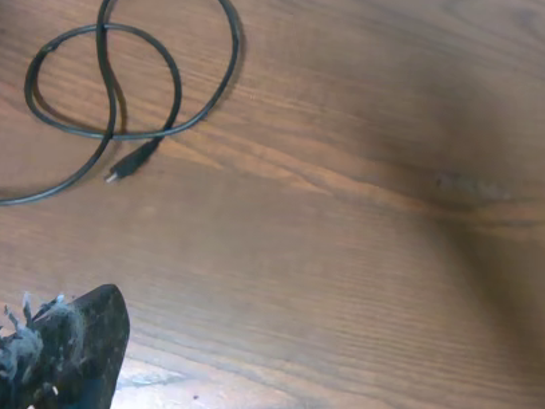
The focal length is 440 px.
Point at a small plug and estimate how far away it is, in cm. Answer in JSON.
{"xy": [135, 158], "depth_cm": 40.4}
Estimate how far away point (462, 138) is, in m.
0.468
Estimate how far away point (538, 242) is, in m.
0.446
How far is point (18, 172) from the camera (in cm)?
39.0
